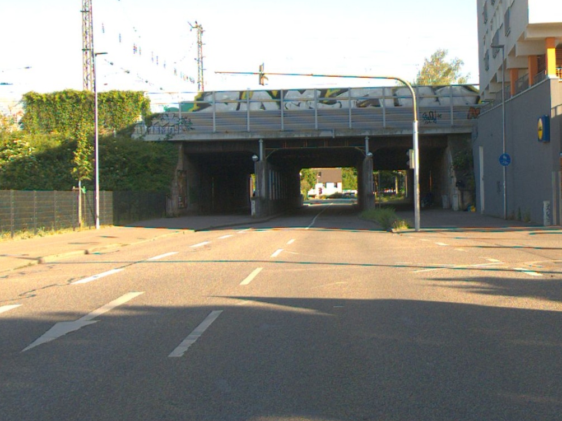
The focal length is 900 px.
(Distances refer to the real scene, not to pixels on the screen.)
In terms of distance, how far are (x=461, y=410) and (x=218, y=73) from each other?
102ft

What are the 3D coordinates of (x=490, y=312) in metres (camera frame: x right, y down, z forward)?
(2.58, 1.20, 11.02)

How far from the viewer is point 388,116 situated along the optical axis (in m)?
66.2

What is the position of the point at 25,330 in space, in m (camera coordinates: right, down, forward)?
(-3.04, 1.35, 11.14)

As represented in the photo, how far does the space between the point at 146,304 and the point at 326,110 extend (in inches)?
2143

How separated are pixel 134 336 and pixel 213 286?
190 inches

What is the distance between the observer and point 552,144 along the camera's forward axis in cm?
3490

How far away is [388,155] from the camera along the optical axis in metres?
76.9

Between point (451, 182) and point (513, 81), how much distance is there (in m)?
23.7

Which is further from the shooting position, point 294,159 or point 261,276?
point 294,159

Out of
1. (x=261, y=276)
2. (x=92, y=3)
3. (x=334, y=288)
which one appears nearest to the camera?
(x=334, y=288)

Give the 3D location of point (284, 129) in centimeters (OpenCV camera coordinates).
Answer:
(24, -575, 6686)

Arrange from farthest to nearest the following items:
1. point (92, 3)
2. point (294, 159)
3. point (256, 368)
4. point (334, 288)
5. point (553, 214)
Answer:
point (294, 159) > point (92, 3) > point (553, 214) > point (334, 288) > point (256, 368)

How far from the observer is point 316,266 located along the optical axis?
59.6 feet

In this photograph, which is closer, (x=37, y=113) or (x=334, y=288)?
(x=334, y=288)

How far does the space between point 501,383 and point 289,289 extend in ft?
23.6

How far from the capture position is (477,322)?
33.9 ft

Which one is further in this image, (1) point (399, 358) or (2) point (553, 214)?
(2) point (553, 214)

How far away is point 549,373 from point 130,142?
198 ft

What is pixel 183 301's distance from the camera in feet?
43.1

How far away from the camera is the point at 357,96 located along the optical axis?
66457 mm

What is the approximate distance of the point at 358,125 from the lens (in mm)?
66431

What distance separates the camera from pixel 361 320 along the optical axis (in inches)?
418
